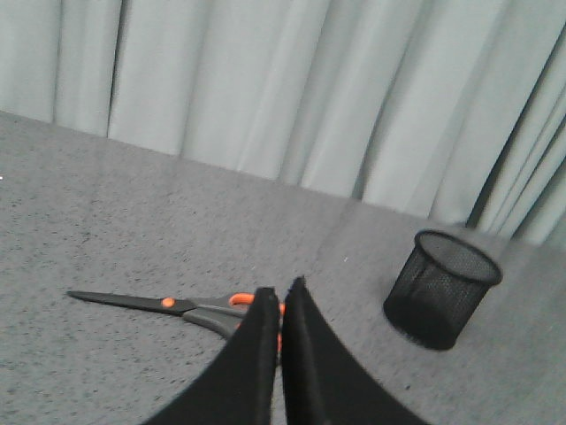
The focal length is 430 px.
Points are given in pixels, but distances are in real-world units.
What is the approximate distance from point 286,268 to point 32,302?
0.252 m

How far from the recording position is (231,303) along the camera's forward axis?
40.2 cm

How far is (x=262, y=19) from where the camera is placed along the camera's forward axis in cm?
60.4

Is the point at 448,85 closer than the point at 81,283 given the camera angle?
No

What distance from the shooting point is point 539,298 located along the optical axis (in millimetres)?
639

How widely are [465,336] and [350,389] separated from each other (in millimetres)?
480

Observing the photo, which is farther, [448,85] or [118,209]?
[448,85]

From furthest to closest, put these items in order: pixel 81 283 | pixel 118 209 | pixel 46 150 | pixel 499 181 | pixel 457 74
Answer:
pixel 499 181, pixel 457 74, pixel 46 150, pixel 118 209, pixel 81 283

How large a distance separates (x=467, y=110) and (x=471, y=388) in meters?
0.471

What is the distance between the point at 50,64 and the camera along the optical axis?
1.915 feet

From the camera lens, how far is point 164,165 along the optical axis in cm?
62.2

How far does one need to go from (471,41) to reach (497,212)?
0.328 meters

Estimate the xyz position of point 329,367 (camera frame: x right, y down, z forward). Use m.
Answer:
(0.008, 0.030, 0.076)

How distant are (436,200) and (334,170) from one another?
0.229 meters

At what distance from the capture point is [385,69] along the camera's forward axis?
651 millimetres

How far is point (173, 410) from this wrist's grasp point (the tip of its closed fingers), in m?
0.055

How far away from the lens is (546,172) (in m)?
0.794

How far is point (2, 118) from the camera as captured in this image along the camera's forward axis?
585 millimetres

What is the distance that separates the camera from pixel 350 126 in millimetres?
680

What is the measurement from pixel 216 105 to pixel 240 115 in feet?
0.130

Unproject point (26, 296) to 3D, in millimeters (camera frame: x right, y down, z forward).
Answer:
(-202, 80, 347)

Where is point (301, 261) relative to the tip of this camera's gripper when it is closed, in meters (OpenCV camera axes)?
(0.021, 0.047, 0.403)

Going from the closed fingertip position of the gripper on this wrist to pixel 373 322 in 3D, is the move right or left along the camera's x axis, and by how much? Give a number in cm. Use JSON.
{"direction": "right", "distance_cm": 9.5}

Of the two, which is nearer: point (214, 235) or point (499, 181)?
point (214, 235)

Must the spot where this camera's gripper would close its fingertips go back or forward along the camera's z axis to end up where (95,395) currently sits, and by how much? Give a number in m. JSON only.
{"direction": "forward", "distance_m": 0.178}

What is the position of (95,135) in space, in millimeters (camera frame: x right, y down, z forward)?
(-272, -86, 633)

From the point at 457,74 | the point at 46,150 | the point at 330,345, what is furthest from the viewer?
the point at 457,74
